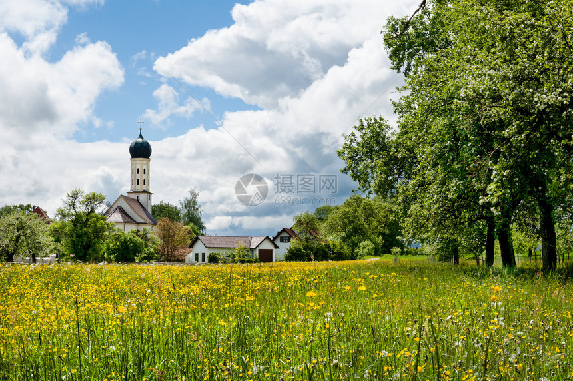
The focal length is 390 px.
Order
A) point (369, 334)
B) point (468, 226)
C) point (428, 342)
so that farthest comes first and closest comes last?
point (468, 226)
point (369, 334)
point (428, 342)

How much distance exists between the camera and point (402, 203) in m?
21.4

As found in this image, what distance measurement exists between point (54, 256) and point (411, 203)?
38406 millimetres

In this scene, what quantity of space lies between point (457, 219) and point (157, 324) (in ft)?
48.7

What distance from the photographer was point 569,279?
39.2ft

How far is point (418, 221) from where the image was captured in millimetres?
18641

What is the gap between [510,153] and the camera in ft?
43.6

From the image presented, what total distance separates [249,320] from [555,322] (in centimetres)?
455

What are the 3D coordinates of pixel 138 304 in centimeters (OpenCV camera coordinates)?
(-272, 211, 713)

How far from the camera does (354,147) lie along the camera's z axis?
2455cm

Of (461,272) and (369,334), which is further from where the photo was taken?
(461,272)

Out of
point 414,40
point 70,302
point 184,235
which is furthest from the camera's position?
point 184,235

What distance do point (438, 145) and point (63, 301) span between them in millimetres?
13968

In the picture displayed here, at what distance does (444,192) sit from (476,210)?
1603 mm

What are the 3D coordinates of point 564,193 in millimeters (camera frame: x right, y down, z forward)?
(8705, 94, 12109)

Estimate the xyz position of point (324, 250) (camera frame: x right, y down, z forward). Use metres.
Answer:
(5.82, 9.22, 59.84)

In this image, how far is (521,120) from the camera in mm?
12227

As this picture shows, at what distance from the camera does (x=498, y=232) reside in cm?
1838

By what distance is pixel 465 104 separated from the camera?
45.5ft

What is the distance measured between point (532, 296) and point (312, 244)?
51.1 m

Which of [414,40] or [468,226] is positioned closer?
[468,226]

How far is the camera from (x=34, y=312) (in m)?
6.75

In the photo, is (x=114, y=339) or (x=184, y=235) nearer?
(x=114, y=339)
